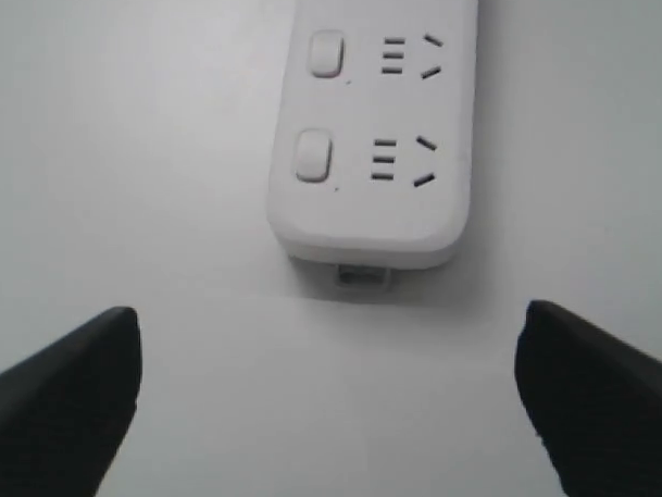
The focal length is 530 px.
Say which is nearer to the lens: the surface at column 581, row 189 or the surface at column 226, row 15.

surface at column 581, row 189

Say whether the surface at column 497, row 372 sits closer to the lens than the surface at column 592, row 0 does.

yep

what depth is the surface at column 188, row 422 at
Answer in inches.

7.8

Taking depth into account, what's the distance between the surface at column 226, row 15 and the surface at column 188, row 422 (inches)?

6.9

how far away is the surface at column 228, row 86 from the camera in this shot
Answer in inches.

9.1

